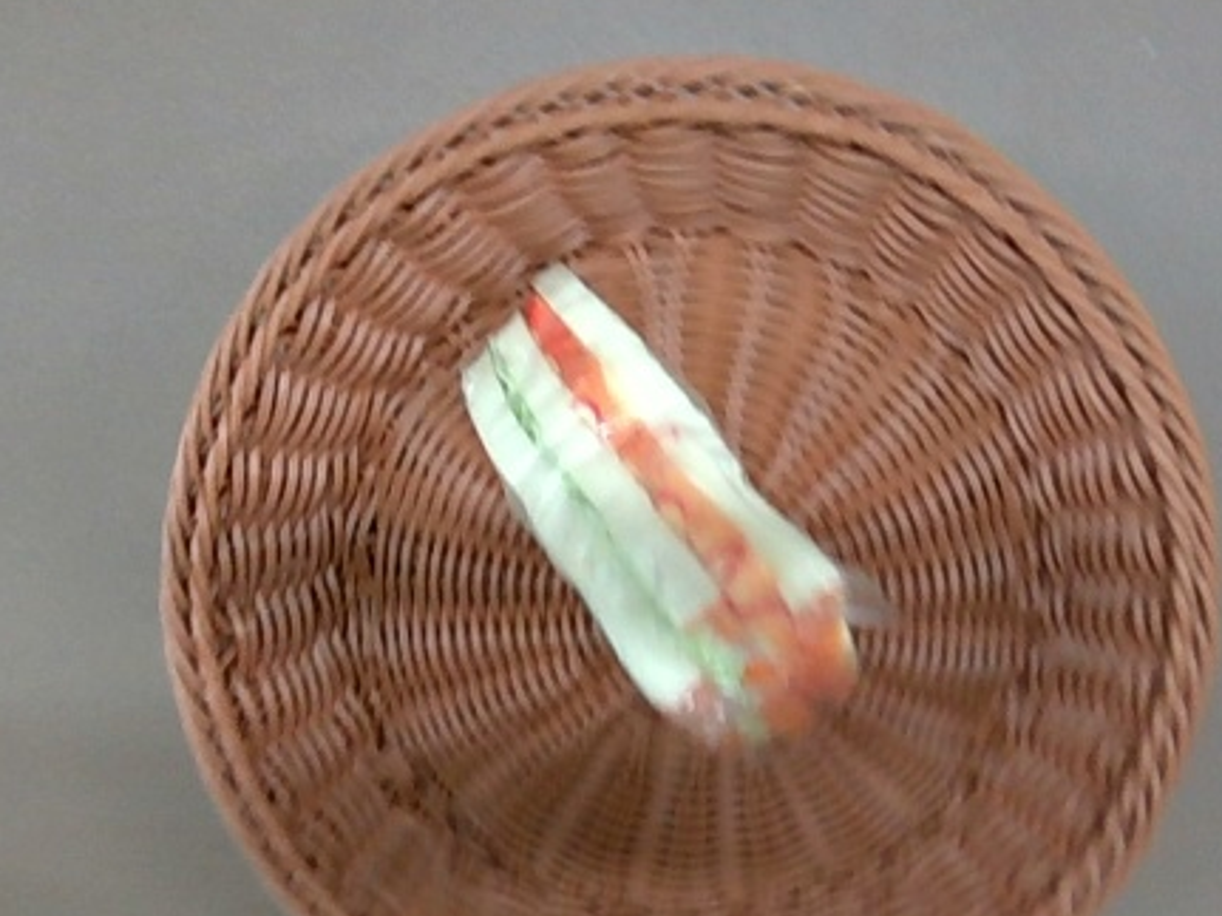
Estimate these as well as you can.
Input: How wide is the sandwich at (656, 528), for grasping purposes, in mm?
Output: 48 millimetres
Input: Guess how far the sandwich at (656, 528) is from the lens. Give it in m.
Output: 0.244 metres
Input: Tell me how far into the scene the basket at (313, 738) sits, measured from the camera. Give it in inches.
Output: 13.4 inches
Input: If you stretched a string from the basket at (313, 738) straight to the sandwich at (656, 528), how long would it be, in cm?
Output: 15.6 centimetres
